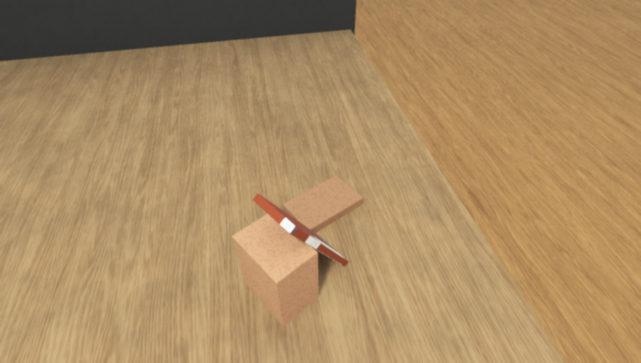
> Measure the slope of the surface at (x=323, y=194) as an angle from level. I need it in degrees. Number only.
0
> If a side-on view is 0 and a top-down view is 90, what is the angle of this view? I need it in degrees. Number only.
43
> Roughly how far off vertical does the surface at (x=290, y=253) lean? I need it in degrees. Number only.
90
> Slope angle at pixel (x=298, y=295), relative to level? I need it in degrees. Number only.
90
